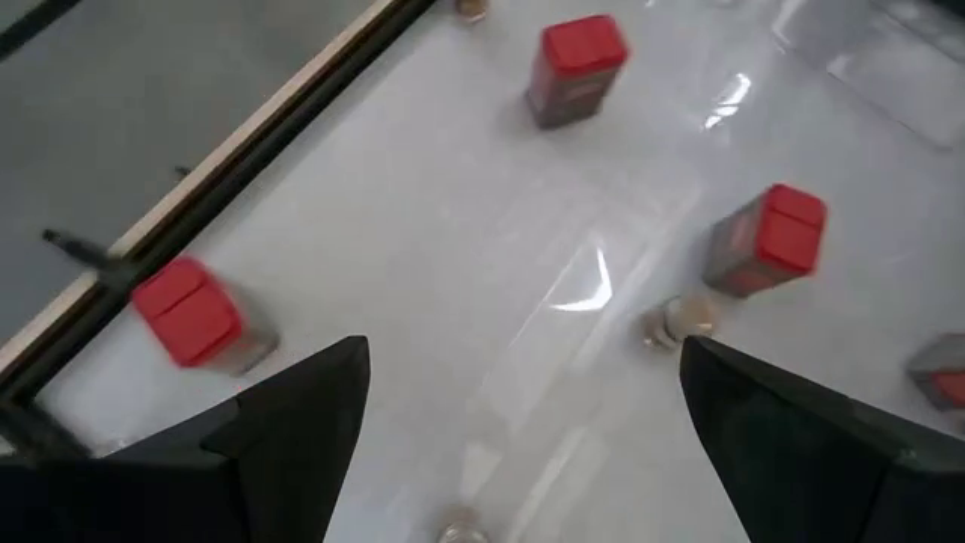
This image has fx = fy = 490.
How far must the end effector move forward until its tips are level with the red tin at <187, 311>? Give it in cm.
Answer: 18.3
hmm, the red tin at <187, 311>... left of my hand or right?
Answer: left
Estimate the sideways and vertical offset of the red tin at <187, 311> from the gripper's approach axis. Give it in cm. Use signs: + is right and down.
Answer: [-19.9, 7.1]
